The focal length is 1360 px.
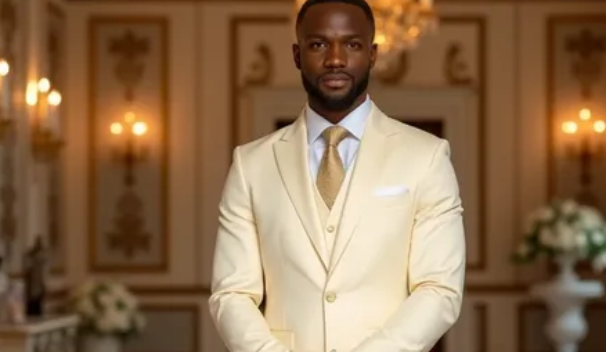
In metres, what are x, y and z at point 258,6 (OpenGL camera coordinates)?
(-0.36, 1.35, -10.88)

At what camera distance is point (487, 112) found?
425 inches

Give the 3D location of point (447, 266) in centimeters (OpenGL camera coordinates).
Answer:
(25, -16, -239)

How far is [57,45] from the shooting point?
1046 cm

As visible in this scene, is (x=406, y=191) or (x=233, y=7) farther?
(x=233, y=7)

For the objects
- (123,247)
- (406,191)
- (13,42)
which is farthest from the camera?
(123,247)

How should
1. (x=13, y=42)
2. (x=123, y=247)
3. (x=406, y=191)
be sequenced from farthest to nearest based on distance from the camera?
(x=123, y=247) > (x=13, y=42) > (x=406, y=191)

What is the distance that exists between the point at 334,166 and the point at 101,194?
8.56 m

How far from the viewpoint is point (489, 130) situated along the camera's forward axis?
10800 mm

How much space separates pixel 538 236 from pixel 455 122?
124cm

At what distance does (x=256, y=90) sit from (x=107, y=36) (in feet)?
4.15

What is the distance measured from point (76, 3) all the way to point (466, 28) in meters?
3.10

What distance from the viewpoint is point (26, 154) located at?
934 cm

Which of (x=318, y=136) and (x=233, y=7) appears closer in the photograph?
(x=318, y=136)

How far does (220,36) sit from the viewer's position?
10.9 metres

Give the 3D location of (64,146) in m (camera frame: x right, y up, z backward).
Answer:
(-1.84, 0.23, -10.58)

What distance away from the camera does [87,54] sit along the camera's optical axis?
1084 centimetres

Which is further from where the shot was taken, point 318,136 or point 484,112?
point 484,112

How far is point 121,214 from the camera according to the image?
10.8 m

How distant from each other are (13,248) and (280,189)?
22.0 feet

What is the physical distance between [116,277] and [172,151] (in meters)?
1.09

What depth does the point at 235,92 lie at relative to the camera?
10.9 meters

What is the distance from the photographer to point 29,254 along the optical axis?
780 centimetres
